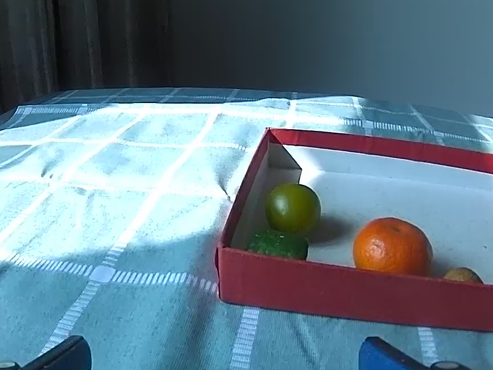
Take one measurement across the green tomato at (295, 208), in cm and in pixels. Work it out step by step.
Actual size ≈ 3.3 cm
Opposite edges: (266, 203), (320, 213)
Apparent size = √((320 − 266)² + (213 − 203)²) = 55 px
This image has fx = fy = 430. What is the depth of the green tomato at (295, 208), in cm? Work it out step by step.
Depth = focal length × actual size ÷ apparent size = 430 × 3.3 ÷ 55 = 25.8 cm
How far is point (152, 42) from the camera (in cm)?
122.7
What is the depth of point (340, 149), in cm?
34.6
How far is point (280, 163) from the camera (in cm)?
35.9
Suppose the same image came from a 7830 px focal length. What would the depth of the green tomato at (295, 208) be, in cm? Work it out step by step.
Depth = focal length × actual size ÷ apparent size = 7830 × 3.3 ÷ 55 = 469.8 cm
